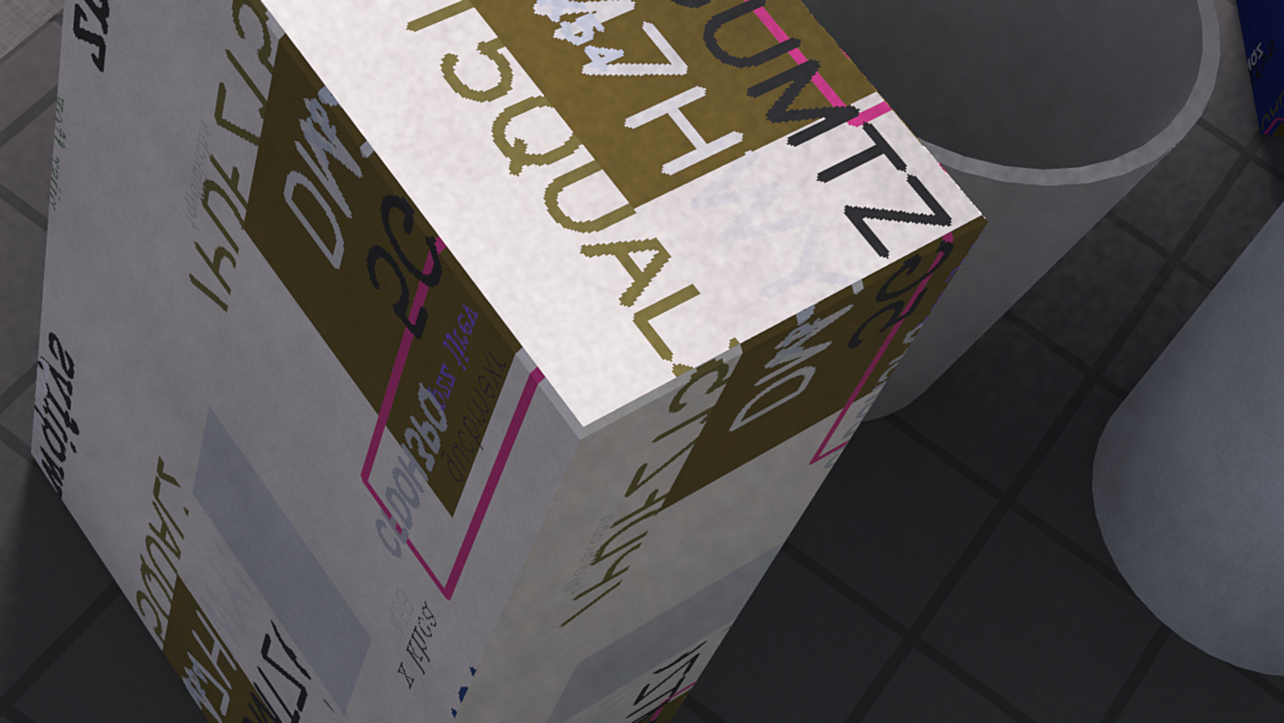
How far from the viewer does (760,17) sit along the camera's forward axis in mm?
283

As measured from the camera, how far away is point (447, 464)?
0.277 meters

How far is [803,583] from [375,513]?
0.487ft

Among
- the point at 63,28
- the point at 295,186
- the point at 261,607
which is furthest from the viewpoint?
the point at 261,607

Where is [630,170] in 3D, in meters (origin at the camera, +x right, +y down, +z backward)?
(-0.001, -0.021, -0.267)

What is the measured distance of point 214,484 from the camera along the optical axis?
34.2 cm

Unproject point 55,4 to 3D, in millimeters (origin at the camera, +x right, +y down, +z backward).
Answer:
(-335, -204, -1392)

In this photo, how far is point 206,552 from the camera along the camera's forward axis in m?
0.357

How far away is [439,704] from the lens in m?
0.309

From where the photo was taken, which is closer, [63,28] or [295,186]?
[295,186]

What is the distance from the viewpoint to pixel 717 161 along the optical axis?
27.0cm

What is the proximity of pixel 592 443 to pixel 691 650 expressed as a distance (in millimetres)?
116

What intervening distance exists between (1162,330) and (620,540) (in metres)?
0.224

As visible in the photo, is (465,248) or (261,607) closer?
(465,248)

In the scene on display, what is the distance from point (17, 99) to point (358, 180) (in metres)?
0.202

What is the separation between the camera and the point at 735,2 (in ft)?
0.930

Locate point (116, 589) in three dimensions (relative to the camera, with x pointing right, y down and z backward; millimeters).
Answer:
(-86, 37, -400)

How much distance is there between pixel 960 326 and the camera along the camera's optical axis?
16.50 inches

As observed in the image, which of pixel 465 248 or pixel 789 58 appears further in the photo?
pixel 789 58

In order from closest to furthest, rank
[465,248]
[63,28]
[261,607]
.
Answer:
[465,248] < [63,28] < [261,607]

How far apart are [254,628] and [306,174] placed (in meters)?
0.102

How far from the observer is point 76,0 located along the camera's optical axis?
0.308 metres

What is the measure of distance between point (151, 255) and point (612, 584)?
0.254 feet
